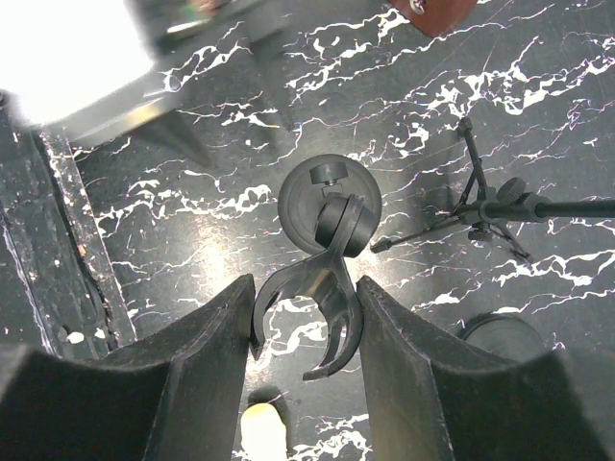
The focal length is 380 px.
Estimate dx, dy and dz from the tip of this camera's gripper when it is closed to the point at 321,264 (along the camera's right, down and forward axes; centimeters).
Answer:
(0.7, -0.8, -0.1)

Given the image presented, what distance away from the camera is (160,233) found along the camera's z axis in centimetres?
43.2

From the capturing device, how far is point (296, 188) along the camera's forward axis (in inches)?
16.57

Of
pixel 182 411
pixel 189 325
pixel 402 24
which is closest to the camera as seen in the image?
pixel 182 411

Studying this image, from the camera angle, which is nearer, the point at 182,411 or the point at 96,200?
the point at 182,411

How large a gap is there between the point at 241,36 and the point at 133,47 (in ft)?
1.18

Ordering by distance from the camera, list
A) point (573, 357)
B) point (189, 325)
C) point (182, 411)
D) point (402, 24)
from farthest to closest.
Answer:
1. point (402, 24)
2. point (189, 325)
3. point (182, 411)
4. point (573, 357)

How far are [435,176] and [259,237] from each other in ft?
0.70

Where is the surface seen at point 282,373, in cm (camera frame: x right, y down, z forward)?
(-2.9, 16.3, 44.2)

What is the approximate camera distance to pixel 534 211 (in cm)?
27.1

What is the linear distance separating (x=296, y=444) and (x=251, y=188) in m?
0.31

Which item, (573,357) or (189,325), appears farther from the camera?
(189,325)

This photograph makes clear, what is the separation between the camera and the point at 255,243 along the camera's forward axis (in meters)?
0.43

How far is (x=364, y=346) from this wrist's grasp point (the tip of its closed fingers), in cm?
3.6

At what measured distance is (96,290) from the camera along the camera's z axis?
443mm

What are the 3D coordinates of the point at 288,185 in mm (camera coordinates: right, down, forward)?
(-22, -54, 424)

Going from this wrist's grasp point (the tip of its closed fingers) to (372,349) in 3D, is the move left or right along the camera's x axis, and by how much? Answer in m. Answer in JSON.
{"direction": "right", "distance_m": 0.021}

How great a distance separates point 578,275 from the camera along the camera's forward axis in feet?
1.44

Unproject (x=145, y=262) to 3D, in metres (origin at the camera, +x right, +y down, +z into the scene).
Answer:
(-0.188, 0.033, 0.434)

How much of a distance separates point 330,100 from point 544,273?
0.32 m

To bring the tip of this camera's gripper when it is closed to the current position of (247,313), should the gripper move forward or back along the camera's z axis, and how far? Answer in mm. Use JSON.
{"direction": "back", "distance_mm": 19}

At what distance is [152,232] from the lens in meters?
0.43

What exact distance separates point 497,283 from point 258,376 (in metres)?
0.30

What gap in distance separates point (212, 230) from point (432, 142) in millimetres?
271

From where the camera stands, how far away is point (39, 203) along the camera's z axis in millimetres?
433

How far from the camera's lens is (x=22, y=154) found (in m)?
0.43
